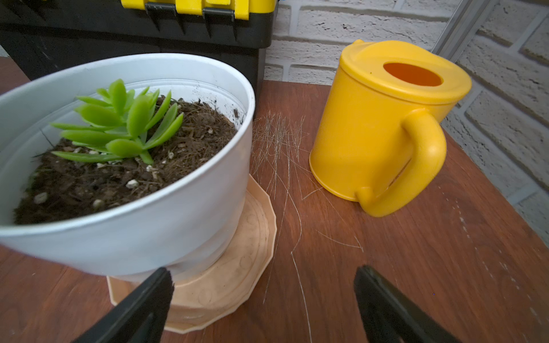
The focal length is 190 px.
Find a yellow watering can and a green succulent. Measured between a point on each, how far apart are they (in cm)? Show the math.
Yellow watering can: pixel (378, 154), depth ≈ 16.1 cm
Green succulent: pixel (121, 117), depth ≈ 12.2 cm
Gap in the image plane ≈ 18.7 cm
Depth gap = 16.1 - 12.2 = 3.9 cm
Total distance = sqrt(gap in the image plane^2 + depth gap^2) = sqrt(18.7^2 + 3.9^2) = 19.1 cm
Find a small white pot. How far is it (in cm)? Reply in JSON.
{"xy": [174, 229], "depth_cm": 7.8}
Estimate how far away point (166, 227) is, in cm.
7.5
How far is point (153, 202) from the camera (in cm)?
6.4
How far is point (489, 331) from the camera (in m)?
0.137
